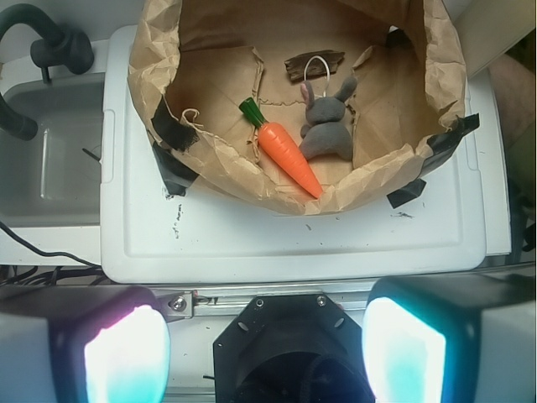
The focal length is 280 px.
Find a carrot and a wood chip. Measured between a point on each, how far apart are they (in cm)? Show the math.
Carrot: pixel (285, 151), depth ≈ 27.4 cm
Wood chip: pixel (315, 65), depth ≈ 29.5 cm
Offset across the image ≈ 10.5 cm
Depth offset = 29.5 − 27.4 = 2.1 cm
Straight-line distance = √(offset across the image² + depth offset²) = √(10.5² + 2.1²) = 10.7 cm
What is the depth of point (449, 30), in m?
0.19
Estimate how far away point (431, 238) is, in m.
0.28
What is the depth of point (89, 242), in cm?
29.6
